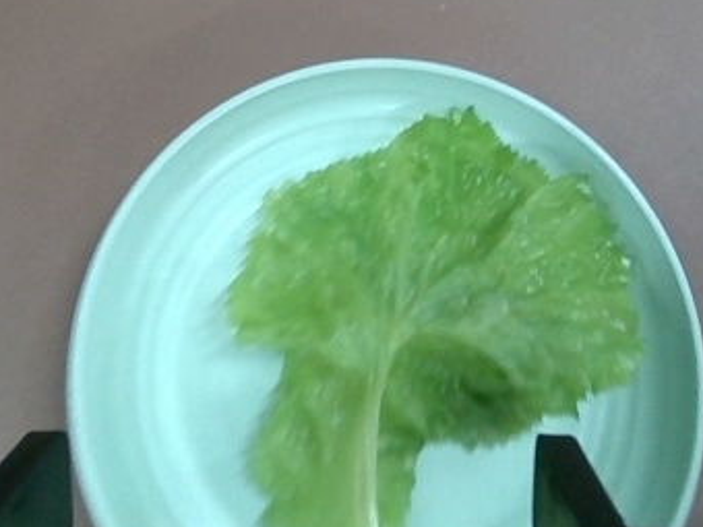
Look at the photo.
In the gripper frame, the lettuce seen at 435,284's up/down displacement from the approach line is 2.0 cm up.
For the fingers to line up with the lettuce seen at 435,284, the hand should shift 3.7 cm to the right.
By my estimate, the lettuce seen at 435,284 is 25.7 cm from the camera.
